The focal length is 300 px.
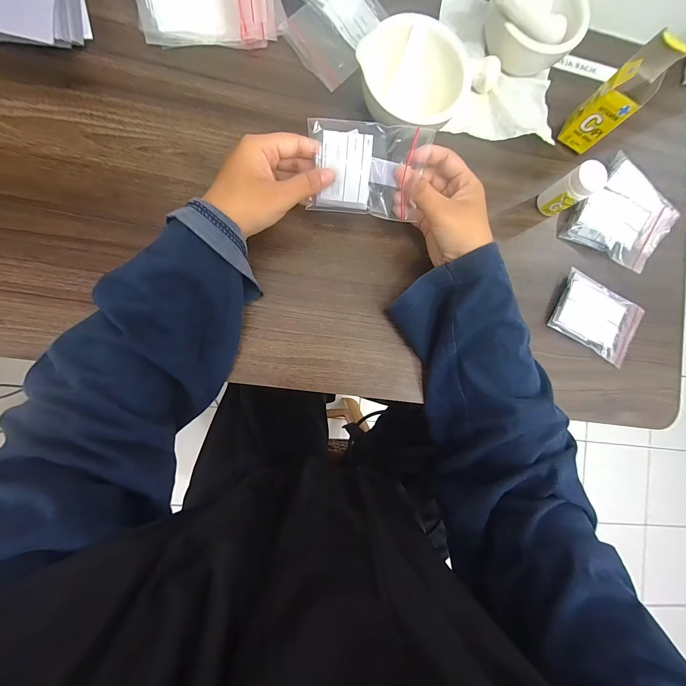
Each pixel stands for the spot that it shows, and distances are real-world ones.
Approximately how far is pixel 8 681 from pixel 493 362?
0.316 metres

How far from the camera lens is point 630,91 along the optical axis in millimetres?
296

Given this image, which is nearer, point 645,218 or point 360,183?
point 360,183

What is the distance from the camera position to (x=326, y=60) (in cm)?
29.8

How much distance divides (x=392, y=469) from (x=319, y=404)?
0.489 ft

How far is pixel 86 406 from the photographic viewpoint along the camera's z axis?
196 millimetres

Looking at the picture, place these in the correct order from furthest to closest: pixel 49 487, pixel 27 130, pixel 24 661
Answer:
1. pixel 27 130
2. pixel 49 487
3. pixel 24 661

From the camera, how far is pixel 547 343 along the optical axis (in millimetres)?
321

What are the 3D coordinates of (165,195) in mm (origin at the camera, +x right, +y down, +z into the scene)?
(-158, -131, 269)

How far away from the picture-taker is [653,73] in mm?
281

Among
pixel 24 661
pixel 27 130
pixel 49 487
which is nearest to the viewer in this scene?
pixel 24 661

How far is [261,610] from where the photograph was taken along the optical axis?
181 mm

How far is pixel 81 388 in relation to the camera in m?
0.195

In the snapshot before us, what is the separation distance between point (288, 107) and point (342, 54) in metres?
0.078

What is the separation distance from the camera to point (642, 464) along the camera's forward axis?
4.040 feet

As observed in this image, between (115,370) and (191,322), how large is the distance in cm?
5.6

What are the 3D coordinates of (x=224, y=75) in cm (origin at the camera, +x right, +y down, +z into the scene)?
(-11.1, -25.3, 28.6)

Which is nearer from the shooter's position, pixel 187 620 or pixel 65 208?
pixel 187 620

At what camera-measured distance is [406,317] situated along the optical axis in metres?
0.276

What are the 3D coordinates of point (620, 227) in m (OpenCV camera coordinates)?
(0.293, -0.121, 0.319)

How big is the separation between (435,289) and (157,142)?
0.926ft

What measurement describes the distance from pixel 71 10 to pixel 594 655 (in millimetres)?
585

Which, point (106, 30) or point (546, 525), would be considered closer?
point (546, 525)
